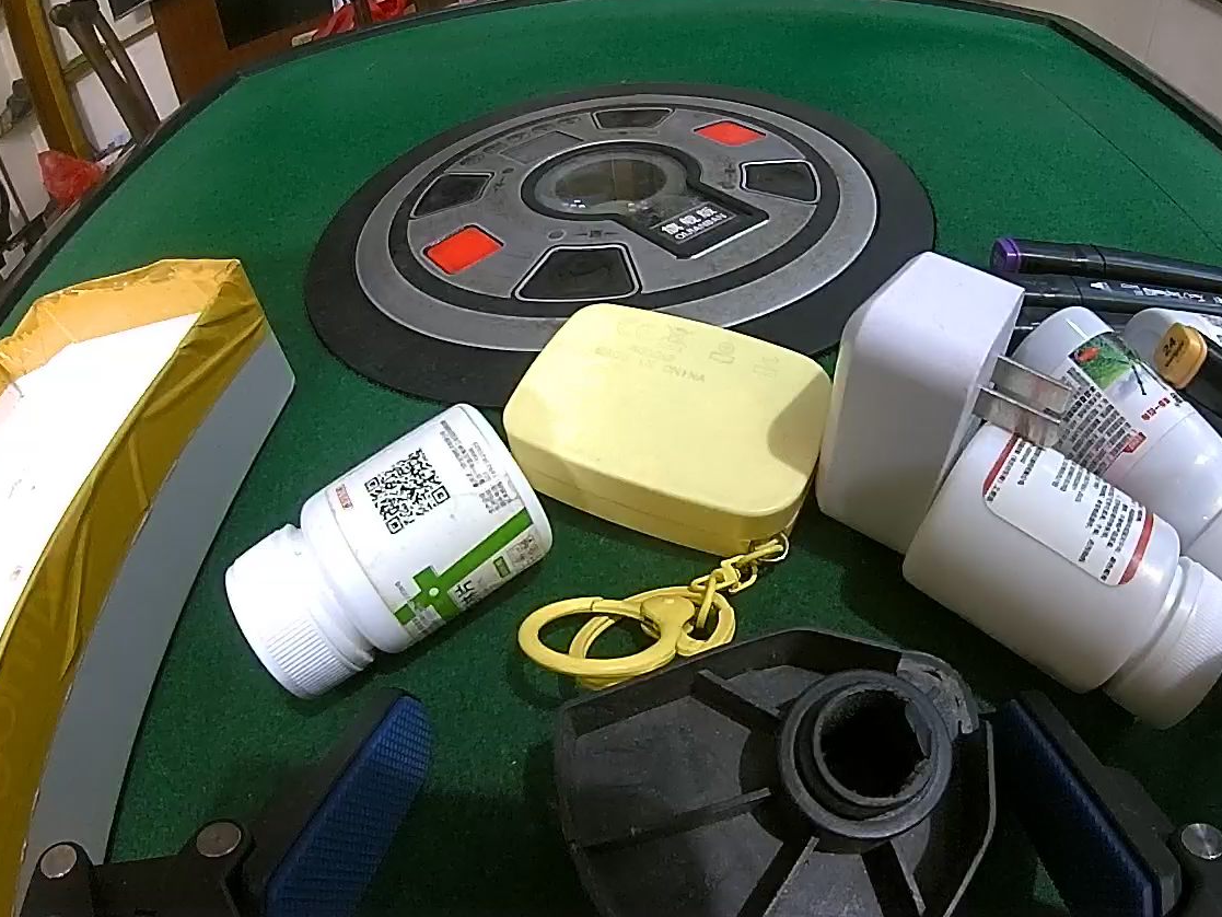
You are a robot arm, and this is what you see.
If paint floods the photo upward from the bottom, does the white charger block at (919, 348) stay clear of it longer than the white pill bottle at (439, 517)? yes
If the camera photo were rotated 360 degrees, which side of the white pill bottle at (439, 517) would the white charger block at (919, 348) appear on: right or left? right
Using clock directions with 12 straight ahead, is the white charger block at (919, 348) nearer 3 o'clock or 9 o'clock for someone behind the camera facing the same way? 3 o'clock
